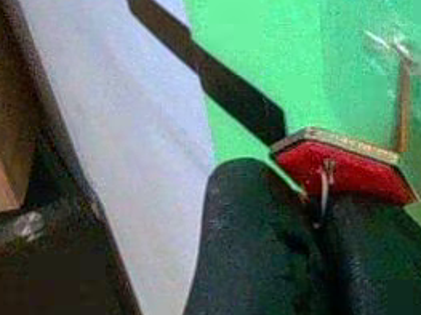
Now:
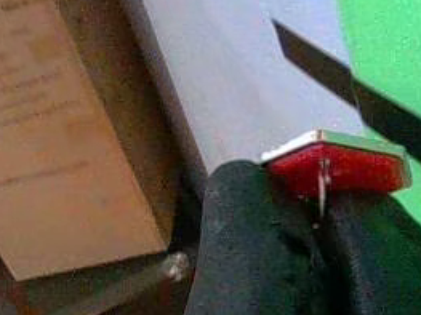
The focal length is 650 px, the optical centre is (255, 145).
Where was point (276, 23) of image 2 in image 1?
out of view
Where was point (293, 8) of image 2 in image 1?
out of view
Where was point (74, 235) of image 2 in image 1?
out of view
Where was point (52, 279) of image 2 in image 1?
out of view
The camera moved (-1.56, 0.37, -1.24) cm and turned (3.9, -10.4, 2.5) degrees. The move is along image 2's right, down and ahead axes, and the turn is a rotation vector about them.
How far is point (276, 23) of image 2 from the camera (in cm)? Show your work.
Match in image 1: out of view, so can't triangulate
Estimated depth ≈ 26.4 cm
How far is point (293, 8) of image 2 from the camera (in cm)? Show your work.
Match in image 1: out of view, so can't triangulate
Estimated depth ≈ 24.1 cm
